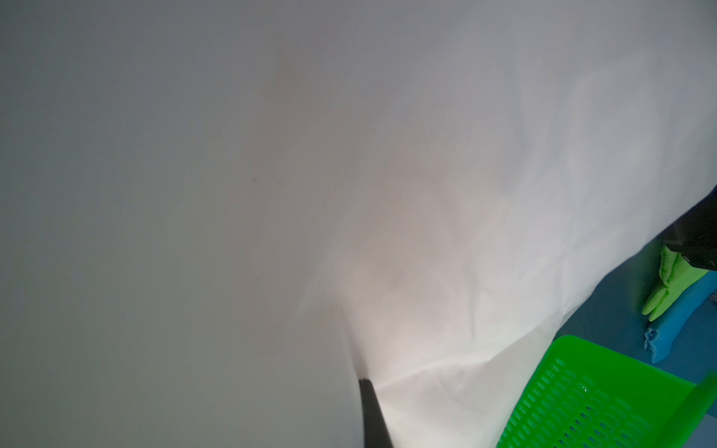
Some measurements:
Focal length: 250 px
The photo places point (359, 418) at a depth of one hundred twenty-one millimetres.
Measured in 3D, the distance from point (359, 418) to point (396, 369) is twenty-nine millimetres.
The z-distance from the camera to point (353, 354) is one hundred eleven millimetres.
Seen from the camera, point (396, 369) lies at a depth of one hundred nineteen millimetres.
